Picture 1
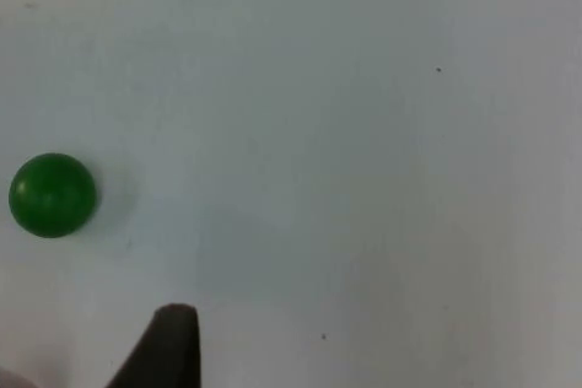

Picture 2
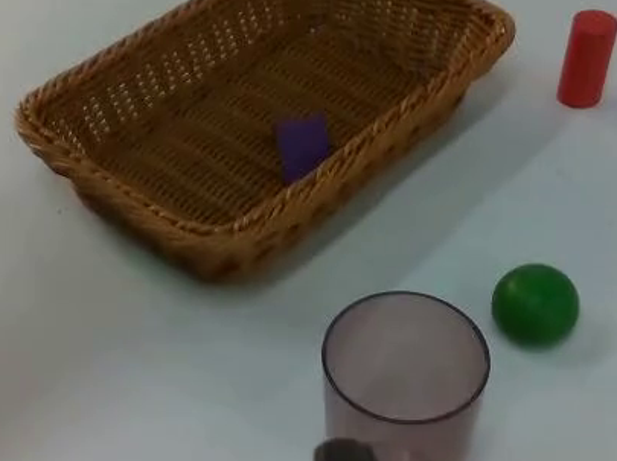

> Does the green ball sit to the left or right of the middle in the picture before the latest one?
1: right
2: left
2: left
